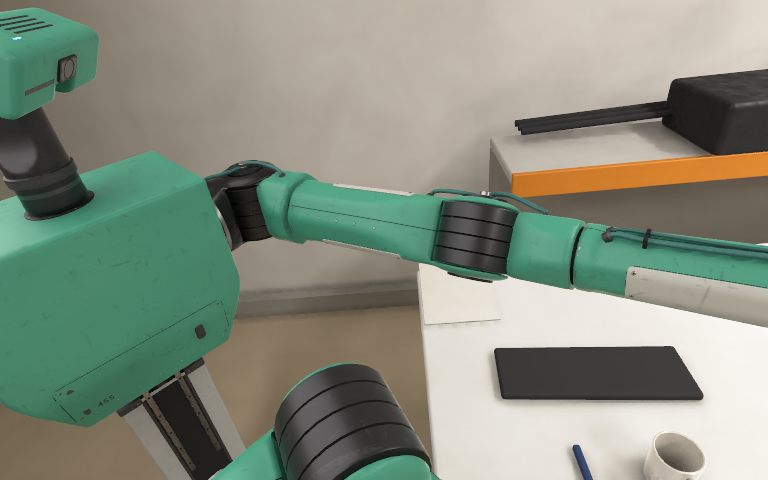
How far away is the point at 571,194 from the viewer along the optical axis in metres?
1.875

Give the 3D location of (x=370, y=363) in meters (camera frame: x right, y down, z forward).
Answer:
(-0.067, 0.612, 2.137)

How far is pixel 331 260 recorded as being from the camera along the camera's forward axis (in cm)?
238.9

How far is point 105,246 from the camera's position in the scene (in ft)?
1.752

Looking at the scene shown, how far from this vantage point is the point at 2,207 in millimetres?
579

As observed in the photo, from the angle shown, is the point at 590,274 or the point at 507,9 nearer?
the point at 590,274

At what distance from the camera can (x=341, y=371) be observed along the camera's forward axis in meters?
0.242

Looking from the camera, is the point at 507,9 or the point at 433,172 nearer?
the point at 507,9

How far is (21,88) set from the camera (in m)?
0.414

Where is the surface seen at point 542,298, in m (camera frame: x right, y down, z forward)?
(0.477, 0.176, 1.298)

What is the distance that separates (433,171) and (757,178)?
53.89 inches

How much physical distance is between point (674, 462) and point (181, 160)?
213.7 centimetres

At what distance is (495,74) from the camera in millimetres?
1845

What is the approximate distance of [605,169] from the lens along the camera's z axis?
1434 mm

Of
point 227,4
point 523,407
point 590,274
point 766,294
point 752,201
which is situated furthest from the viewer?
point 752,201

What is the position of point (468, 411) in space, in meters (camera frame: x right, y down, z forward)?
(0.197, 0.401, 1.008)

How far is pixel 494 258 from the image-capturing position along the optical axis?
1.636ft

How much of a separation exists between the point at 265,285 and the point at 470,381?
167.9cm

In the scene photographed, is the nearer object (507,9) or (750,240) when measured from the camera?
(507,9)

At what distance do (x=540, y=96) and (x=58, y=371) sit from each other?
1.913 meters

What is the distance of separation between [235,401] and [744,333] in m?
1.942

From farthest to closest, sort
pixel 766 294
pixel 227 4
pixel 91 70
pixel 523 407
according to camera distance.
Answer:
1. pixel 227 4
2. pixel 523 407
3. pixel 91 70
4. pixel 766 294

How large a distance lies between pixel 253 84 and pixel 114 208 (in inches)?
59.03
